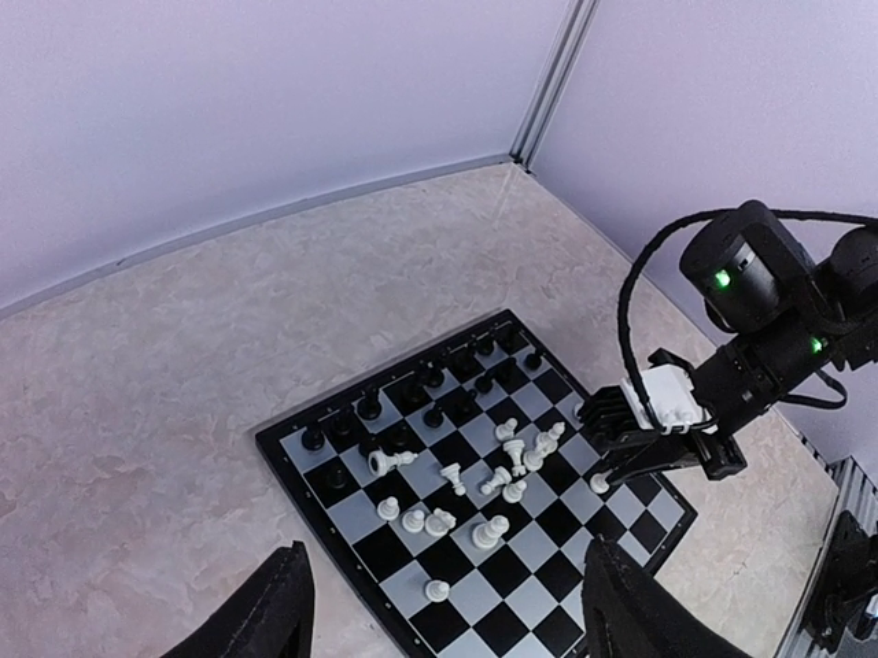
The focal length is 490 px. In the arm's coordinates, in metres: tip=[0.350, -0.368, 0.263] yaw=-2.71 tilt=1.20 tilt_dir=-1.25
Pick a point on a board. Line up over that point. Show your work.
Board: pixel (513, 603)
Spot straight below the gripper: (349, 647)
Offset right in the image ~ 0.114 m
Offset up in the image ~ 0.032 m
Image right, in the arm's axes = (cos(yaw), sin(yaw)) = (cos(-2.71), sin(-2.71)) = (-0.908, -0.418)
Image up, in the arm's axes = (-sin(yaw), cos(yaw)) = (0.418, -0.908)
Move = offset right * image right + offset up * image up = 0.114 * (-0.908, -0.418) + 0.032 * (0.418, -0.908) = (-0.090, -0.077) m
New position = tip + move = (0.350, -0.368) + (-0.090, -0.077) = (0.260, -0.445) m
Distance to move = sqrt((-0.090)**2 + (-0.077)**2) = 0.118 m
Lined up before the move (within 0.02 m)? 0.118 >= 0.02, so no
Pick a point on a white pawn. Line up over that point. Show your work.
White pawn: pixel (486, 533)
Spot straight below the gripper: (349, 647)
Offset right in the image ~ 0.087 m
Offset up in the image ~ 0.080 m
Image right, in the arm's axes = (cos(yaw), sin(yaw)) = (cos(-2.71), sin(-2.71)) = (-0.908, -0.418)
Image up, in the arm's axes = (-sin(yaw), cos(yaw)) = (0.418, -0.908)
Move = offset right * image right + offset up * image up = 0.087 * (-0.908, -0.418) + 0.080 * (0.418, -0.908) = (-0.046, -0.109) m
New position = tip + move = (0.350, -0.368) + (-0.046, -0.109) = (0.304, -0.477) m
Distance to move = sqrt((-0.046)**2 + (-0.109)**2) = 0.118 m
Lined up before the move (within 0.02 m)? 0.118 >= 0.02, so no
